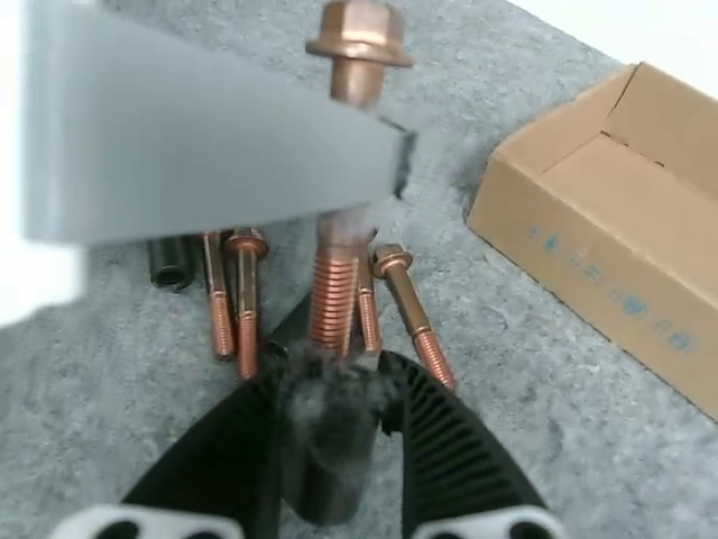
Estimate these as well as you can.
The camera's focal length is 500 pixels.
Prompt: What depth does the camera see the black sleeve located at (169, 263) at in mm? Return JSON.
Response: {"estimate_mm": 224}

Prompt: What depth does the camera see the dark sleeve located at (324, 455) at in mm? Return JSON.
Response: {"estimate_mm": 107}

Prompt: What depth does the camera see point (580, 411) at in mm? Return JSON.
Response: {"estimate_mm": 216}

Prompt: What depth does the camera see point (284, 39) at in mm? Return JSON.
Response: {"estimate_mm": 380}

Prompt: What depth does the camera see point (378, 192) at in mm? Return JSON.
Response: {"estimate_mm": 98}

